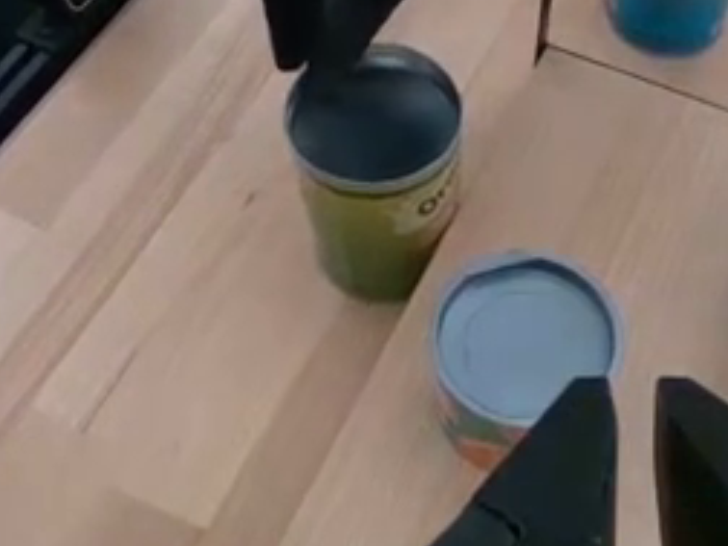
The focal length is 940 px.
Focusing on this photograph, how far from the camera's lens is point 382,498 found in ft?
1.134

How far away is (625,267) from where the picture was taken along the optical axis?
380 mm

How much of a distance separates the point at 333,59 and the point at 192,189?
135 millimetres

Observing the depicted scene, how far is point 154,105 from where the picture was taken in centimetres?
49.7

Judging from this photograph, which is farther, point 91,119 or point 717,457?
point 91,119

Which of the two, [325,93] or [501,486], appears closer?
[501,486]

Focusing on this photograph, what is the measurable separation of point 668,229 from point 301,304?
16.7cm

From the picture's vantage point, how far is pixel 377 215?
37.6cm

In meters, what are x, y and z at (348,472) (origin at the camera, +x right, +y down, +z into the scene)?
(-0.004, 0.073, 0.352)

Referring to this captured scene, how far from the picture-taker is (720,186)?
0.395 m

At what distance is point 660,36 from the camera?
0.472 metres

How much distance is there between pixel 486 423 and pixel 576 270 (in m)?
0.062

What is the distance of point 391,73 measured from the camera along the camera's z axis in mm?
375

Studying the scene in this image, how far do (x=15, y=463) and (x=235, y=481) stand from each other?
8.9cm

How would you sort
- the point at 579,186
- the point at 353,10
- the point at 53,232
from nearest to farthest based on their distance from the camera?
the point at 353,10 → the point at 579,186 → the point at 53,232

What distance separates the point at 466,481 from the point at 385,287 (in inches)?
4.32

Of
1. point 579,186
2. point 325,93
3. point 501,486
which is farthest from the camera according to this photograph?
point 579,186

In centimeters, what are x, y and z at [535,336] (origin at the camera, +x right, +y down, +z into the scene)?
(5.9, 2.2, 31.6)

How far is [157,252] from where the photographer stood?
1.496 feet

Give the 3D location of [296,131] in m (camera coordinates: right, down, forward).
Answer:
(-0.024, -0.054, 0.370)

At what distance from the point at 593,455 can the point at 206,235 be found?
0.389 meters

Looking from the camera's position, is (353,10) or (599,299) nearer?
(599,299)

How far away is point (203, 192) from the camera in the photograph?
470 millimetres
